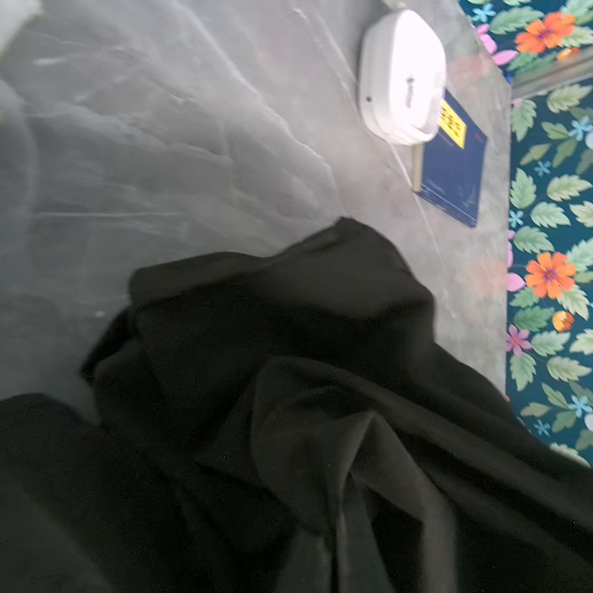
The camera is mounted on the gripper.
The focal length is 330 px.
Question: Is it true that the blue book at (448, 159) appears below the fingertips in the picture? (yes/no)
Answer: No.

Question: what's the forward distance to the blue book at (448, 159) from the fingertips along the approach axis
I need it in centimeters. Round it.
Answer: Approx. 41 centimeters.

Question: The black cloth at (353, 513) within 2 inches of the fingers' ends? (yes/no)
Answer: Yes.

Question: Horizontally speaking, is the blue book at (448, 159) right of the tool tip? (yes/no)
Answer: Yes.

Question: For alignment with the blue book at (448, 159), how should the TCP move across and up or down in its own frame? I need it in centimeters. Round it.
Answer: Right: 15 centimeters and up: 5 centimeters.

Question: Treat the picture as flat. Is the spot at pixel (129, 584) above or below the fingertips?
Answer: Below.

